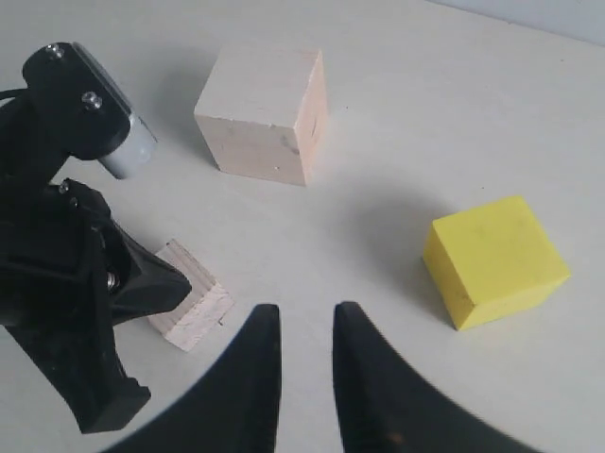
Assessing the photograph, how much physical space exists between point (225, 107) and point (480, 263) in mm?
207

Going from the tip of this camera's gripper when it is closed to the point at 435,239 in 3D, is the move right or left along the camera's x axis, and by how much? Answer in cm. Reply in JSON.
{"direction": "right", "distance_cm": 8.7}

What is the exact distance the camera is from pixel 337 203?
15.33 inches

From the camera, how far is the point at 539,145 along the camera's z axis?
393 mm

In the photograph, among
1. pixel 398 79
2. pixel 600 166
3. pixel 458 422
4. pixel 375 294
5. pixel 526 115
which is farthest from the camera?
pixel 398 79

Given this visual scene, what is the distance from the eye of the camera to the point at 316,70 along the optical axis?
35.9cm

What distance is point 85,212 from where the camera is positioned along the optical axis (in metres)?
0.231

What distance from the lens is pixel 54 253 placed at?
203mm

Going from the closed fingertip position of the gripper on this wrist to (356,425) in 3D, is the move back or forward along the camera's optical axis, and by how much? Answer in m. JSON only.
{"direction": "back", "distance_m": 0.036}

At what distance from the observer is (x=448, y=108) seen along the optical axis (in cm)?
42.3

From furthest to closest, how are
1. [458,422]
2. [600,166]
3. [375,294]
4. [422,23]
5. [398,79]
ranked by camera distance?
[422,23]
[398,79]
[600,166]
[375,294]
[458,422]

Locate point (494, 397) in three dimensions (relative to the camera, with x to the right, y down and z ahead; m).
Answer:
(0.126, 0.124, 0.306)

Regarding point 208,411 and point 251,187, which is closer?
point 208,411

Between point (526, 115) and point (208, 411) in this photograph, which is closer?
point (208, 411)

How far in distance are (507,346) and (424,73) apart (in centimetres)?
25.7

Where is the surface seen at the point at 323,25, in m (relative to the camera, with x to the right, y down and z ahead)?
(0.024, -0.193, 0.495)

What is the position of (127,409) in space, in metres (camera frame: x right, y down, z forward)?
(-0.073, 0.085, 0.199)

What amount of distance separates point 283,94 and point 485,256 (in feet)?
0.586

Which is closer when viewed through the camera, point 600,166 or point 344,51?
point 600,166

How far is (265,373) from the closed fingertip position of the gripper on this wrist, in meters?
0.036

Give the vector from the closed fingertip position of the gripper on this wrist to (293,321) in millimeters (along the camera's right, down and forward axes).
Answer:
(-7, 51, 227)

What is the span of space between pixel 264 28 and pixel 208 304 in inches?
12.50

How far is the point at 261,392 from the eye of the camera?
0.080 meters

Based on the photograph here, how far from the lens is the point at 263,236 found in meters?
0.383

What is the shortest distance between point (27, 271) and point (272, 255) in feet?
0.669

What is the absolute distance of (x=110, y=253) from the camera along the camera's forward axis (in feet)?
0.785

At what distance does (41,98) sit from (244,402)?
6.48 inches
